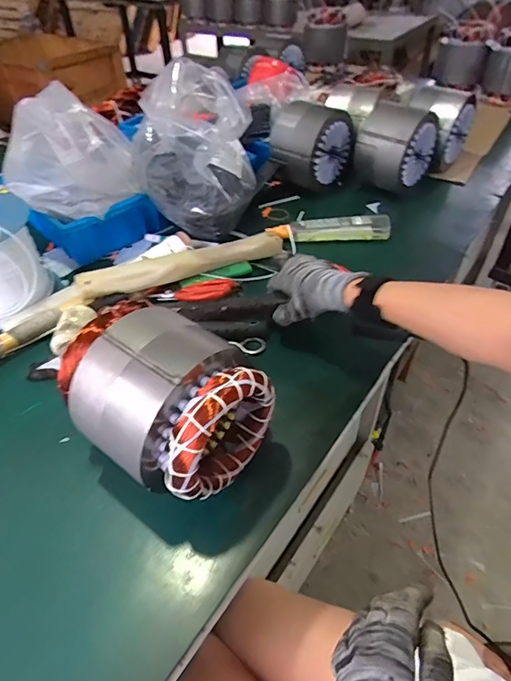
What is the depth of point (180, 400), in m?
0.369
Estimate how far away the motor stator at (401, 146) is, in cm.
87.8
